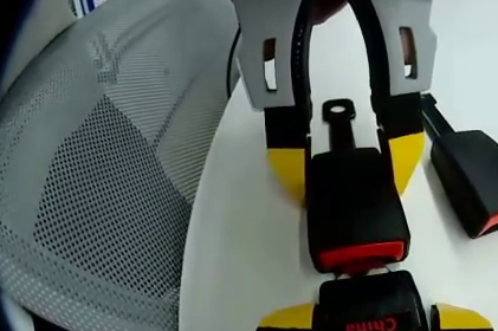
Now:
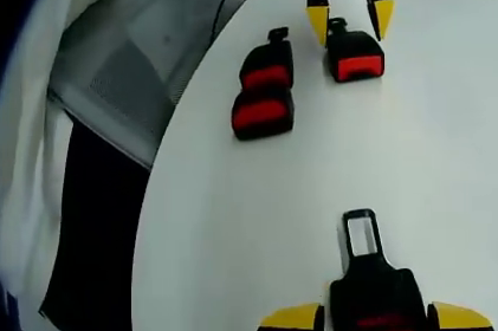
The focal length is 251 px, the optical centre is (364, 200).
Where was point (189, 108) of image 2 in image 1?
[214, 250]
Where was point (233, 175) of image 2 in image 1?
out of view
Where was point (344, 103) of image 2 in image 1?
[488, 266]
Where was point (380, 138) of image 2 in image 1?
out of view
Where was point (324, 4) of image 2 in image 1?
moved
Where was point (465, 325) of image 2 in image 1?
on the gripper
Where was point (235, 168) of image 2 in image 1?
out of view
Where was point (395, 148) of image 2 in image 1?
out of view
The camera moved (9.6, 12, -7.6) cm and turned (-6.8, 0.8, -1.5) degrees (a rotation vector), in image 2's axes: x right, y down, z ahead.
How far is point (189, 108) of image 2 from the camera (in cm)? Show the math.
In image 1: (214, 250)
Lens distortion: too large to triangulate
Estimated depth: about 22.2 cm
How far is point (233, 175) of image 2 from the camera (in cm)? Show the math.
In image 1: out of view, so can't triangulate
Estimated depth: about 18.6 cm
